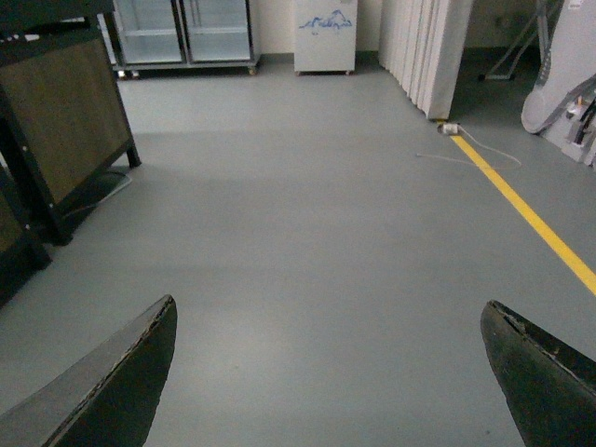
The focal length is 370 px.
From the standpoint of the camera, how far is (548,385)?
76 millimetres

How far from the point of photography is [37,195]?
3.741ft

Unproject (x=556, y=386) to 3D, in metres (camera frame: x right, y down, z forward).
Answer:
(0.052, 0.032, 0.074)

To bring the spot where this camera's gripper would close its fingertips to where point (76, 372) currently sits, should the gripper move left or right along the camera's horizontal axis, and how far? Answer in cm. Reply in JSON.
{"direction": "left", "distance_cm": 5.0}

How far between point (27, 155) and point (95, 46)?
1.939 feet

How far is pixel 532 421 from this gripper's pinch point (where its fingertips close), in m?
0.052

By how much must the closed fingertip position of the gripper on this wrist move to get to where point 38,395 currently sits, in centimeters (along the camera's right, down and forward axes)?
(-5.4, 0.7, -3.6)

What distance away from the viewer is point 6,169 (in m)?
1.101

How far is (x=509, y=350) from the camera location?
87 millimetres

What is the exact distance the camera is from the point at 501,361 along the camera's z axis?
0.295ft

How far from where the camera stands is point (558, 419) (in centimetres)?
7.4

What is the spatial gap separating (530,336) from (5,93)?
1354mm

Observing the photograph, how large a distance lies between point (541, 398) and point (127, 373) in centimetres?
8.7

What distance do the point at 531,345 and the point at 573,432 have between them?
1.7 centimetres

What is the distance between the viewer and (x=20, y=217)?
106.5 cm

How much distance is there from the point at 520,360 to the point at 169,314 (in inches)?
3.29

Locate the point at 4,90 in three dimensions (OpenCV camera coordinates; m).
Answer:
(-0.824, -0.385, 1.030)

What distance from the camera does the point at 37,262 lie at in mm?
1097

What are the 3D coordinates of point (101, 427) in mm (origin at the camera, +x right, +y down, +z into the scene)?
(-37, 37, 68)

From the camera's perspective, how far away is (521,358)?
8.3 cm
